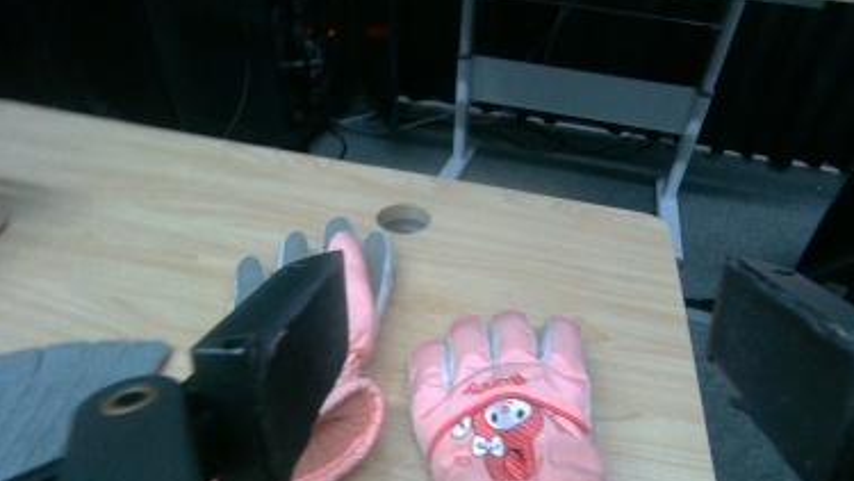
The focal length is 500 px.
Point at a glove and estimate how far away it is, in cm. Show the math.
Position in the image: (499, 381)
Edge pixels: (423, 448), (588, 415)
Size in pixels = sqrt((588 - 423)^2 + (448 - 415)^2) = 168 px
Actual size ≈ 8.7 cm
Distance from the camera = focal length * actual size / size in pixels = 500 * 8.7 / 168 = 25.9 cm
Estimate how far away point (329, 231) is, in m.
0.385
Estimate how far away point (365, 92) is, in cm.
200.0
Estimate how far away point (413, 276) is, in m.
0.397
